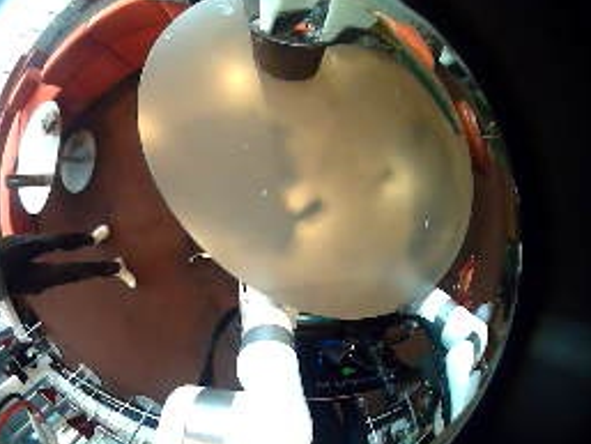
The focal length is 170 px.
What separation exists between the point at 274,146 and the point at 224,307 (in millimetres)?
1196

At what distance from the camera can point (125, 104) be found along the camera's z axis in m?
0.74

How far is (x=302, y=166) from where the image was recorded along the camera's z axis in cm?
28.4

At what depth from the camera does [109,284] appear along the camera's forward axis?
813 mm

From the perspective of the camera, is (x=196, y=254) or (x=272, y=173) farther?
(x=196, y=254)

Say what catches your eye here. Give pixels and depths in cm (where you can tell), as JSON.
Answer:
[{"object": "vase", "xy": [288, 54]}, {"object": "table", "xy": [309, 166], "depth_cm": 28.6}]

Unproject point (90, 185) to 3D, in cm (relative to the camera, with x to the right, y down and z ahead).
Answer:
(-156.5, -38.9, 71.0)

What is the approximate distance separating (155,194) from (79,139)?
1038 mm

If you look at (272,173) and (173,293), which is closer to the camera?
(272,173)

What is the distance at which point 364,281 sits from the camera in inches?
13.07

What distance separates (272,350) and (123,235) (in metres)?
1.39

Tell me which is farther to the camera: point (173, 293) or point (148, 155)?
point (173, 293)

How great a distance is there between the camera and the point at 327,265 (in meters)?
0.31

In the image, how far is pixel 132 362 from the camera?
0.91m

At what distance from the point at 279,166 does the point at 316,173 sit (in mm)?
60

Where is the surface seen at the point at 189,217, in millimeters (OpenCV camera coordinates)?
(-173, -11, 251)

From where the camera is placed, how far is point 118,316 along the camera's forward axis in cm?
85.1

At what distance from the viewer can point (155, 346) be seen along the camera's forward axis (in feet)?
3.18
